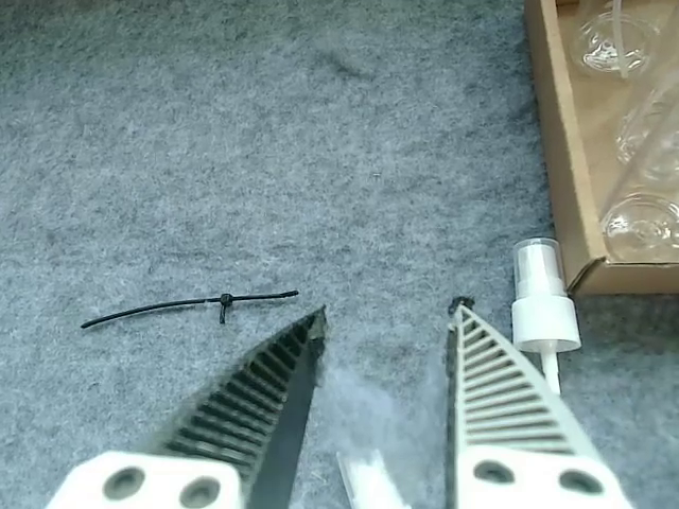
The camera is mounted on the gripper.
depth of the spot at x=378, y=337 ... 20.4 centimeters
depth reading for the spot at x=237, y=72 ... 27.4 centimeters
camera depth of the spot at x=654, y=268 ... 15.9 centimeters
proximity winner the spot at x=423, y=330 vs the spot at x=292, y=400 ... the spot at x=292, y=400
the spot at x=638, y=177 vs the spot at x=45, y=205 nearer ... the spot at x=638, y=177
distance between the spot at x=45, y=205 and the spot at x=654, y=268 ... 29.4 centimeters
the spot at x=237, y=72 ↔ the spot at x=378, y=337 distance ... 17.3 centimeters
